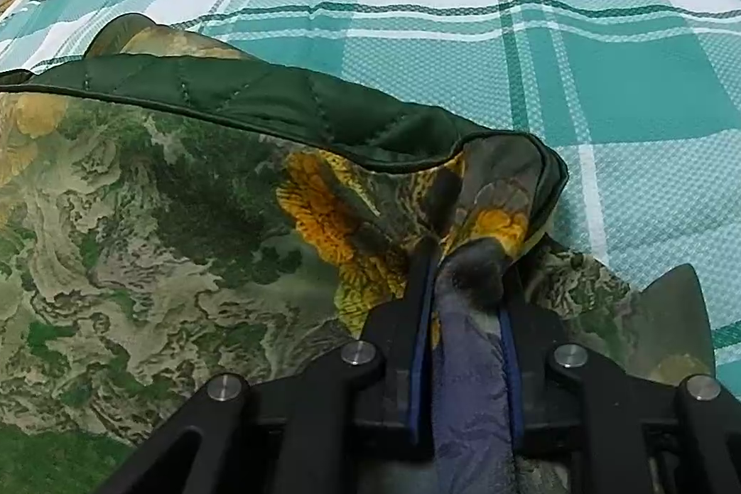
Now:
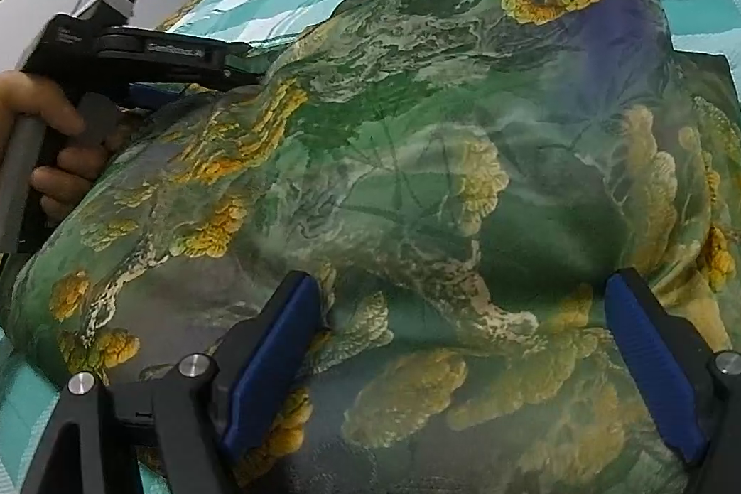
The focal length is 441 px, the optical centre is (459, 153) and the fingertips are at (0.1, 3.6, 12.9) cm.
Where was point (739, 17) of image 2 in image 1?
[726, 100]
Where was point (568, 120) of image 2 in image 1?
out of view
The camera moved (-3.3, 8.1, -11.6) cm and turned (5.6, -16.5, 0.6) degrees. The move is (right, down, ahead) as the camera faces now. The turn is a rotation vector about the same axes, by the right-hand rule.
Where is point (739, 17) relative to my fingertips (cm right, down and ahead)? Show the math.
Same point in image 1: (726, 100)
Lens distortion: too large to triangulate
Depth by eye ≈ 24.9 cm
Right of the camera ≈ 19.3 cm
Down from the camera ≈ -9.4 cm
Offset = (right, down, depth) - fingertips = (19.3, -9.4, 24.9) - (0.1, 3.6, 12.9) = (19.2, -13.0, 12.0) cm
Would the fingertips close on that exact spot? no
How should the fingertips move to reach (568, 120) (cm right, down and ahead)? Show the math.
Same point in image 1: out of view, so can't triangulate
Depth by eye ≈ 12.6 cm
Right of the camera = (x - centre x) · depth / focal length = (568 - 459) · 12.6 / 441 = 3.1 cm
Down from the camera = (y - centre y) · depth / focal length = (120 - 153) · 12.6 / 441 = -0.9 cm
Offset = (right, down, depth) - fingertips = (3.1, -0.9, 12.6) - (0.1, 3.6, 12.9) = (3.0, -4.5, -0.3) cm
Would the fingertips close on that exact spot? no
